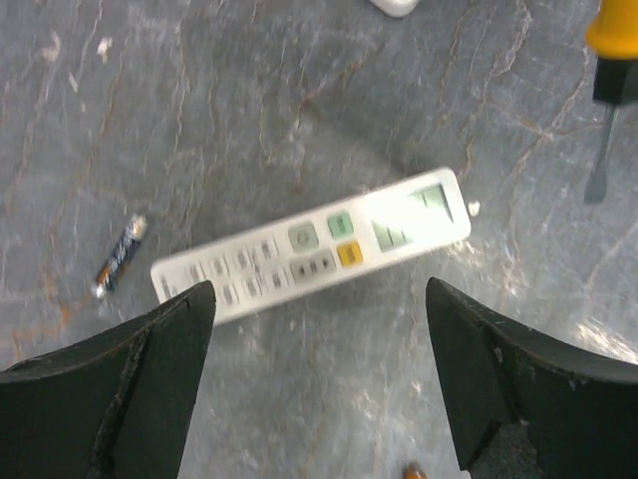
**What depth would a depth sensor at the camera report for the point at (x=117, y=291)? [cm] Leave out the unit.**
19.3

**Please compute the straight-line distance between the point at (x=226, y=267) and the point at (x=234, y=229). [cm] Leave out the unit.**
2.6

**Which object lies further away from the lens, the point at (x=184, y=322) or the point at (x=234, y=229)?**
point at (x=234, y=229)

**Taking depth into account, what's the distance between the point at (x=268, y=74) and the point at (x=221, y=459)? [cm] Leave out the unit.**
19.7

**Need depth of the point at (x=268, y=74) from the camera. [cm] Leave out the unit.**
19.5

